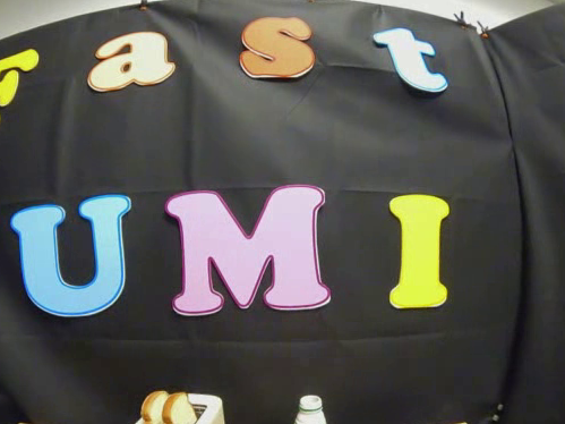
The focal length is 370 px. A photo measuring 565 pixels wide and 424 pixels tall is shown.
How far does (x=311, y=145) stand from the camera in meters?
0.881

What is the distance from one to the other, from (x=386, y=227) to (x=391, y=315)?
0.786 feet

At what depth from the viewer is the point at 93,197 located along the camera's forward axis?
780mm

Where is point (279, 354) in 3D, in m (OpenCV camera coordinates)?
(-0.003, 0.361, 0.768)

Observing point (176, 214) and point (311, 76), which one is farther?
point (311, 76)

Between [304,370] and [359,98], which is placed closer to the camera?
[304,370]

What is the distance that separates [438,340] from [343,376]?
273 millimetres

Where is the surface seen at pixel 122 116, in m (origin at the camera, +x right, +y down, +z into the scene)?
(-0.384, -0.290, 0.831)

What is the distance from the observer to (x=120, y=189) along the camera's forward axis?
793mm

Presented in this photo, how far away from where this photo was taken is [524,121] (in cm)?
97.3

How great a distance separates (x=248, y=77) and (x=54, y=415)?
1106mm

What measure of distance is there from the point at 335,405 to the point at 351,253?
0.417 metres

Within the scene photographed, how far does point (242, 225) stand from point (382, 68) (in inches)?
26.09

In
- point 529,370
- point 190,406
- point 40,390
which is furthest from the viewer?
point 529,370

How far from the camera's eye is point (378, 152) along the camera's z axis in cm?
90.3

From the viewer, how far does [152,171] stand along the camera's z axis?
31.99 inches

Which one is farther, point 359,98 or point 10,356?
point 359,98

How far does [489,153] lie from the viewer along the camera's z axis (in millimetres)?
961

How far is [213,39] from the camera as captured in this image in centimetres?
91.8

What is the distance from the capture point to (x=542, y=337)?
2.526 feet

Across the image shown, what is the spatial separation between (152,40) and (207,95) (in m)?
0.293

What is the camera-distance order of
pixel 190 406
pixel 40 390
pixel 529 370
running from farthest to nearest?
pixel 529 370 → pixel 40 390 → pixel 190 406

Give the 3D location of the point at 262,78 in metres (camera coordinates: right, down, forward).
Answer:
(-0.042, -0.401, 0.906)
